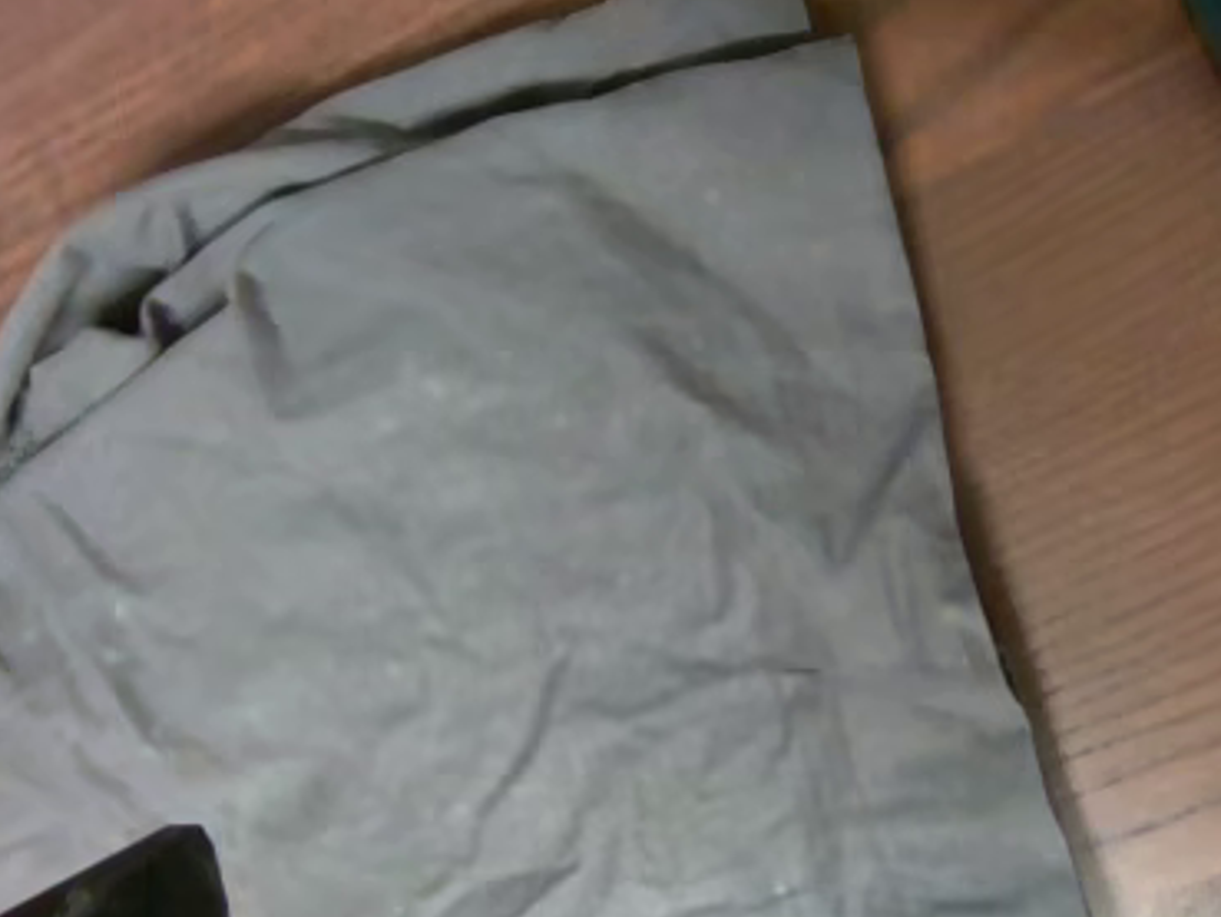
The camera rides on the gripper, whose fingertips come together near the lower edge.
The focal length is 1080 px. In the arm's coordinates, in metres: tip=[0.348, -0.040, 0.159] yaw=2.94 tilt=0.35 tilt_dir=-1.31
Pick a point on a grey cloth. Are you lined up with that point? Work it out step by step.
Grey cloth: pixel (408, 557)
Going straight down, the gripper lands at: (858, 581)
Gap right in the image ~ -0.117 m
Gap up in the image ~ 0.003 m
Image right, in the arm's axes = (cos(yaw), sin(yaw)) = (cos(2.94), sin(2.94)) = (-0.980, 0.200)
Image up, in the arm's axes = (-sin(yaw), cos(yaw)) = (-0.200, -0.980)
Move = gap right * image right + gap up * image up = -0.117 * (-0.980, 0.200) + 0.003 * (-0.200, -0.980) = (0.114, -0.026) m
Goal = tip + move = (0.348, -0.040) + (0.114, -0.026) = (0.462, -0.066) m
Length of the move = sqrt(0.114**2 + (-0.026)**2) = 0.117 m
Lined up (within 0.02 m)? 0.117 >= 0.02, so no
